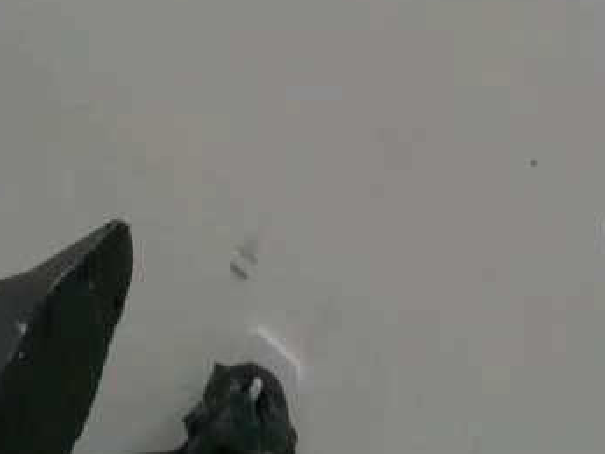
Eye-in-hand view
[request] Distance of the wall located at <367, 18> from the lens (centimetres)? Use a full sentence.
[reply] From the lens, the wall located at <367, 18> is about 50.2 centimetres away.
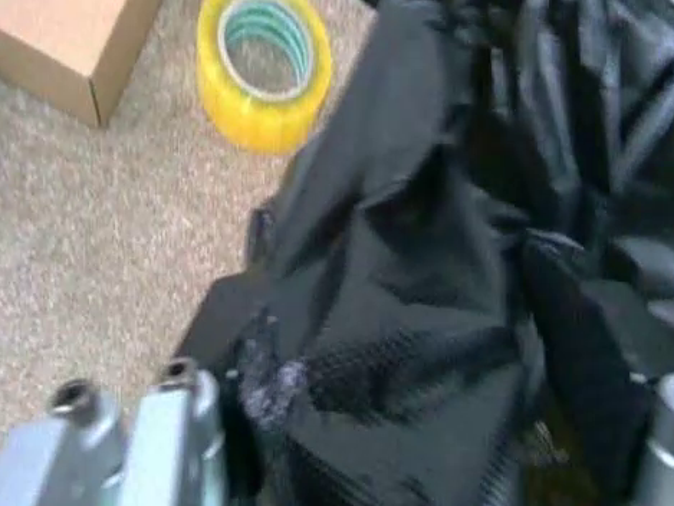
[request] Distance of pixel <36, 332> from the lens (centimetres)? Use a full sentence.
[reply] From the lens, pixel <36, 332> is about 34.1 centimetres away.
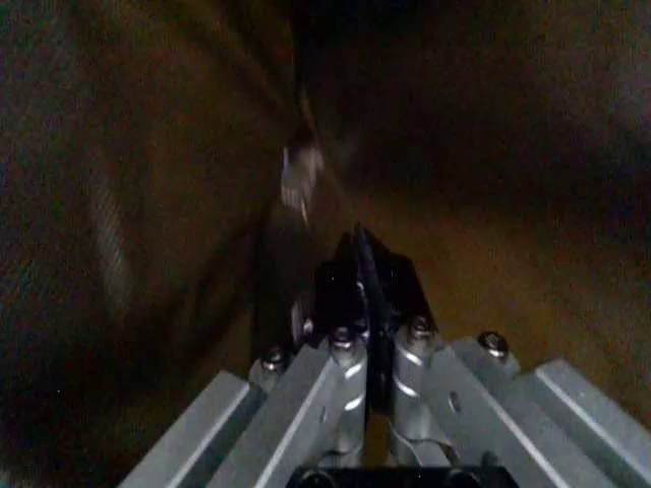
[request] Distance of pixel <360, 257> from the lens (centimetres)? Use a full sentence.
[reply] From the lens, pixel <360, 257> is about 12.5 centimetres away.
